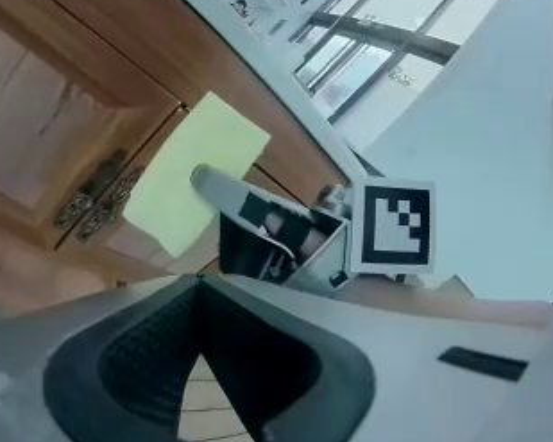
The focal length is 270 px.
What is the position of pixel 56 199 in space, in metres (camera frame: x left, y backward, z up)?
(0.243, -0.241, 0.011)

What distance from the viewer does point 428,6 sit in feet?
10.34

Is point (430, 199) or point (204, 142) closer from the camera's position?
point (430, 199)

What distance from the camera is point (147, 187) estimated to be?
0.22 metres

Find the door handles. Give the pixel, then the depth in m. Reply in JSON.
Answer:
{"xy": [86, 204], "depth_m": 0.259}

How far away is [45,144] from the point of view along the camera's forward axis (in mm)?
198

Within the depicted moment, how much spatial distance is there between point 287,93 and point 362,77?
3879mm

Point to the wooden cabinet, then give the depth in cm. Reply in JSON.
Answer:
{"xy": [2, 119], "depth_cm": 16.0}

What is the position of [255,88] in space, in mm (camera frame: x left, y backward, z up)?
(16, -248, 129)

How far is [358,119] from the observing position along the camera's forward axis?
3.31 m

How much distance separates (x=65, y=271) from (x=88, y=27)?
591mm

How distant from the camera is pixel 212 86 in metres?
0.23

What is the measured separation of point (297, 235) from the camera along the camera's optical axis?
0.678 ft

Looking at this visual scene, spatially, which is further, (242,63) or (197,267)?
(197,267)

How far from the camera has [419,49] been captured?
309.0cm

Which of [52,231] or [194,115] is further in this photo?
[52,231]

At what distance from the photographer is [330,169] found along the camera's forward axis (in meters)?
0.38

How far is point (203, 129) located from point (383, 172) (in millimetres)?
2623

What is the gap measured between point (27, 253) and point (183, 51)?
1.927 feet
